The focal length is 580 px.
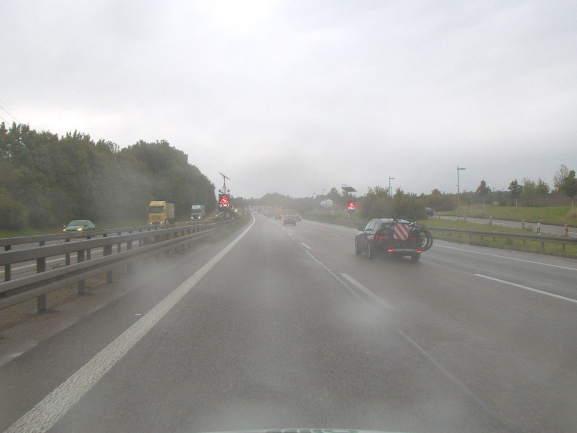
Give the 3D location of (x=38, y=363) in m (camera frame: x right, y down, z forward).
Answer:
(-2.61, 1.46, 6.07)

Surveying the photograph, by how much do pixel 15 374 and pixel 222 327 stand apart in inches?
116

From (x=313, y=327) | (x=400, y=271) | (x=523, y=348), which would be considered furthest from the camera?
(x=400, y=271)

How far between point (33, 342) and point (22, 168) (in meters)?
70.5

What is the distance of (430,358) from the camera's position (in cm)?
642

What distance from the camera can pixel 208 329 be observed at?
778 centimetres

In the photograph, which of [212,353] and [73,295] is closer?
[212,353]

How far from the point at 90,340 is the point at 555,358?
5.48m

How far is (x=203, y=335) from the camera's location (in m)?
7.44

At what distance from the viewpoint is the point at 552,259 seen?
72.2 ft

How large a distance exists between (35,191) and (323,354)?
68518 millimetres

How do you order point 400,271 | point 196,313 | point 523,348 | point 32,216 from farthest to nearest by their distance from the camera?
point 32,216 → point 400,271 → point 196,313 → point 523,348

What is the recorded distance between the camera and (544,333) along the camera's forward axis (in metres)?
8.00

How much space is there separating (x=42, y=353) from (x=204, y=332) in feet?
6.83

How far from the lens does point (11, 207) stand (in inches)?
2401

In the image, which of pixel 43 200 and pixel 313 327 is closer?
pixel 313 327

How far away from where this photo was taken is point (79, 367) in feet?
19.5

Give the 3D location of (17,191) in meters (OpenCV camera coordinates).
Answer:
(-32.41, -2.89, 69.33)

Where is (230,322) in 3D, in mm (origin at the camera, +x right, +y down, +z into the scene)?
(-845, 1463, 8443)

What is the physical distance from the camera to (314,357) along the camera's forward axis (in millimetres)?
6405

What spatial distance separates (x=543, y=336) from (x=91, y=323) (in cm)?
621

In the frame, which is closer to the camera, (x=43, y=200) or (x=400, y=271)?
(x=400, y=271)

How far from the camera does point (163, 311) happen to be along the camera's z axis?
936 centimetres
